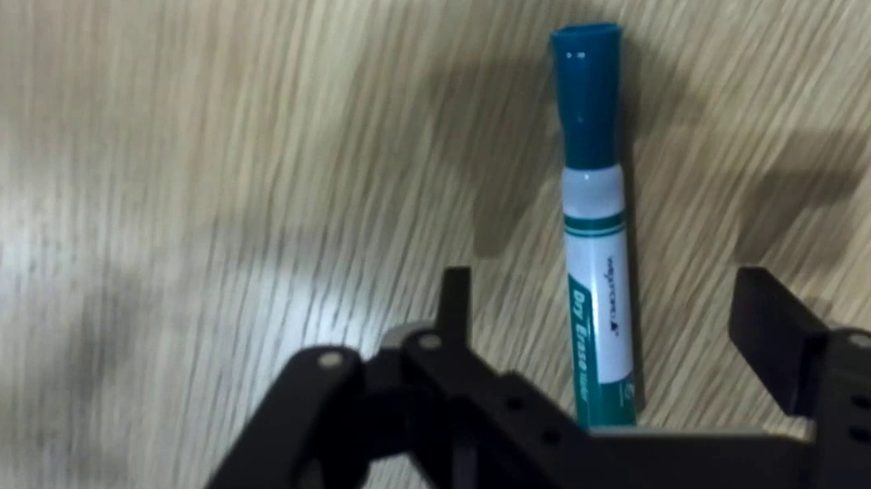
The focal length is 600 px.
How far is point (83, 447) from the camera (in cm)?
19.7
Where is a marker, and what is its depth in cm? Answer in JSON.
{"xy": [585, 43], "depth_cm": 13.6}
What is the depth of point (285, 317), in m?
0.18
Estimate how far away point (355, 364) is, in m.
0.11
